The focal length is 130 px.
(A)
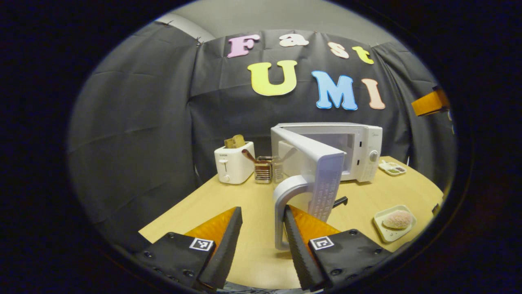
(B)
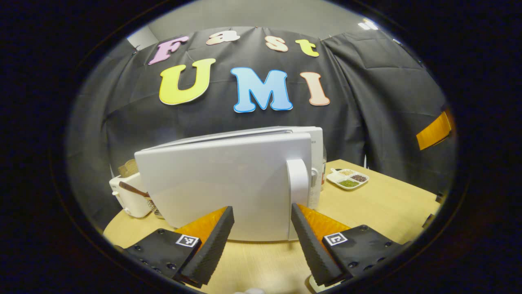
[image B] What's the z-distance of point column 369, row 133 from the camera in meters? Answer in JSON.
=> {"estimate_m": 0.749}
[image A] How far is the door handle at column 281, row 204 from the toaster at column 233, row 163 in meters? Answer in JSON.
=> {"estimate_m": 0.414}
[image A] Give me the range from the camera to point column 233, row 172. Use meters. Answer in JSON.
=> {"estimate_m": 0.527}
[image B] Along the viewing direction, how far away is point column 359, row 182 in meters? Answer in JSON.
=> {"estimate_m": 0.411}
